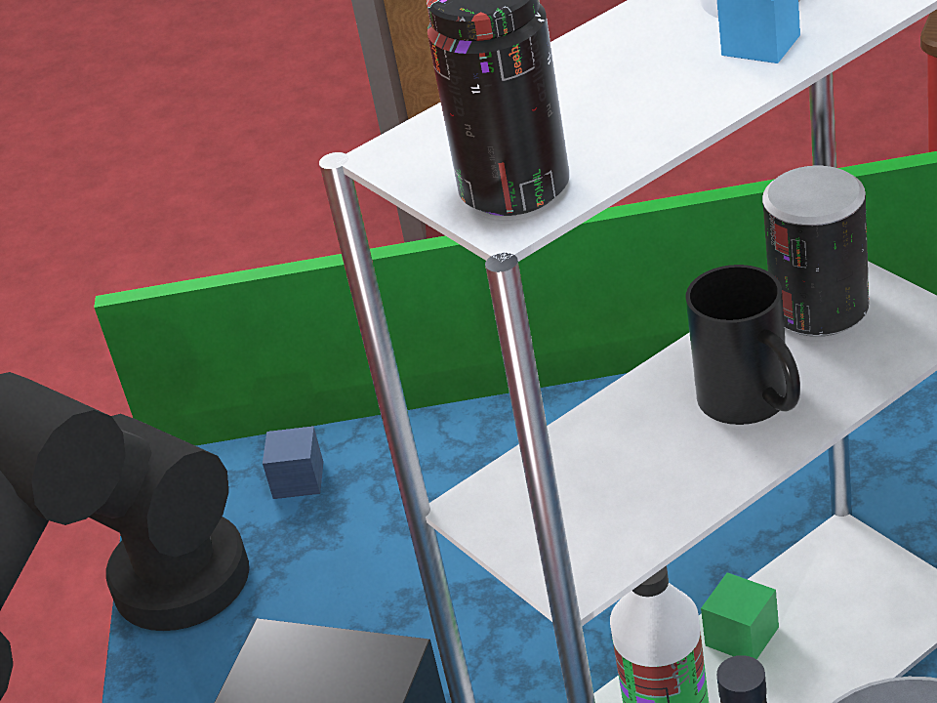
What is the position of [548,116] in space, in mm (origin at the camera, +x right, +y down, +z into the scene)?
(44, -130, 1043)

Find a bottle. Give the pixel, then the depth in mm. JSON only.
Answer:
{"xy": [659, 644], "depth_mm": 1430}

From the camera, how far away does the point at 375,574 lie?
1.725m

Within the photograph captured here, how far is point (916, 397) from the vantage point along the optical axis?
1.796 m

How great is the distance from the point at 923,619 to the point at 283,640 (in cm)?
53.4

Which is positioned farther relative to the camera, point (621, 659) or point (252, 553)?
point (252, 553)

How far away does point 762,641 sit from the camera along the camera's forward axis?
5.142ft

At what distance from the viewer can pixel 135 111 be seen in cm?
432.2

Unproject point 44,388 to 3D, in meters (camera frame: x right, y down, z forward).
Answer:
(-0.352, 0.030, 1.559)

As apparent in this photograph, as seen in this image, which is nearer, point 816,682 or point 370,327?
point 370,327

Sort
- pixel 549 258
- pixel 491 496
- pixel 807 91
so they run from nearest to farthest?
1. pixel 491 496
2. pixel 549 258
3. pixel 807 91

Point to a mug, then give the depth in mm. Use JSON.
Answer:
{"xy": [740, 351], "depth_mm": 1309}

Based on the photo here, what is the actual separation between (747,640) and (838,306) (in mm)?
317

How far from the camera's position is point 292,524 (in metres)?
1.796

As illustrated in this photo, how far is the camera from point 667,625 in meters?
1.429

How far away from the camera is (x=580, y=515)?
1.304m

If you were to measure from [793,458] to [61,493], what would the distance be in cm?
59.6

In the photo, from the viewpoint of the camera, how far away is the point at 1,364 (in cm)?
362.7

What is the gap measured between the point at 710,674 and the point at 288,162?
8.647 ft
